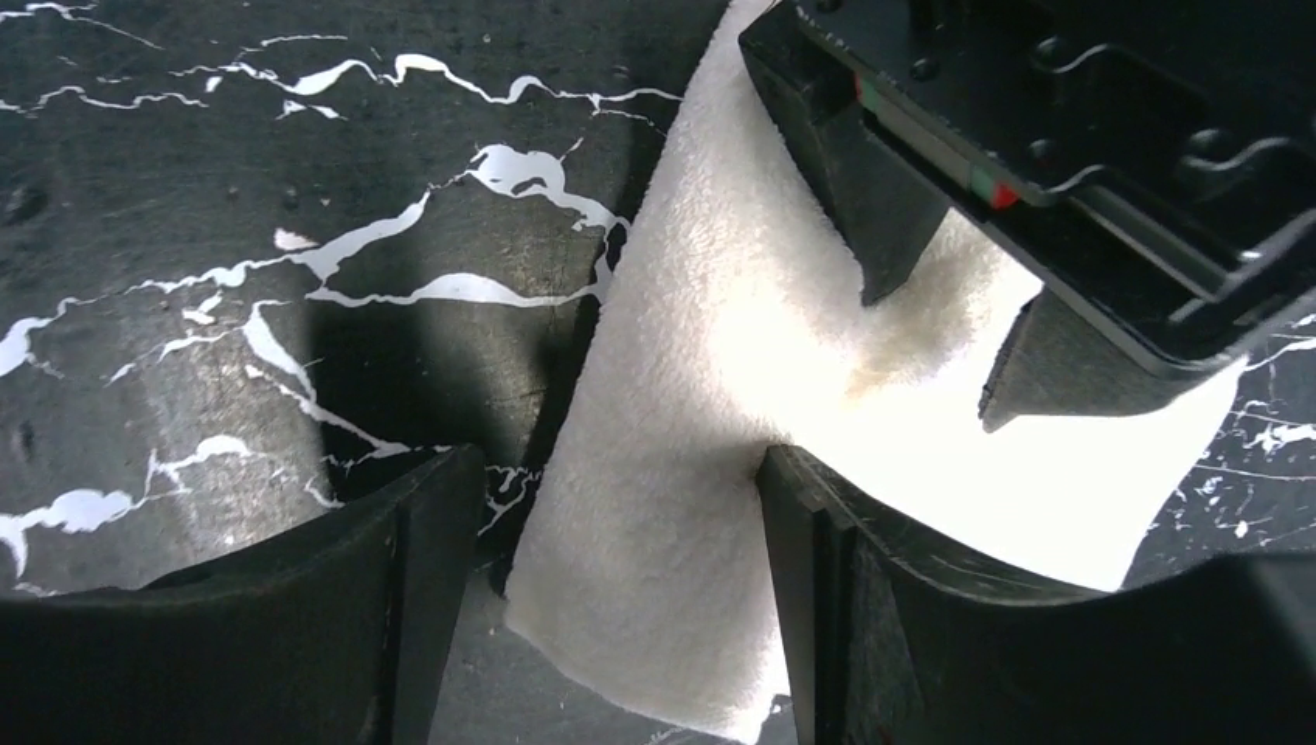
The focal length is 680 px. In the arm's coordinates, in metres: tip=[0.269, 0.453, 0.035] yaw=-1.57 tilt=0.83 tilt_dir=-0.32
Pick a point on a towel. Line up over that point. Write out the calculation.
Towel: pixel (742, 360)
Going straight down, the gripper lands at: (621, 457)
Gap right in the image ≈ 0.025 m
Gap up in the image ≈ 0.021 m
Image right, in the arm's axes = (cos(yaw), sin(yaw)) = (cos(-1.57), sin(-1.57)) = (0.001, -1.000)
Image up, in the arm's axes = (-sin(yaw), cos(yaw)) = (1.000, 0.001)
Move = gap right × image right + gap up × image up = 0.025 × (0.001, -1.000) + 0.021 × (1.000, 0.001) = (0.021, -0.025) m
Target = tip + move = (0.269, 0.453) + (0.021, -0.025) = (0.290, 0.428) m
Distance to move = √(0.021² + (-0.025)²) = 0.033 m
Lined up already (within 0.02 m)? 0.033 ≥ 0.02, so no
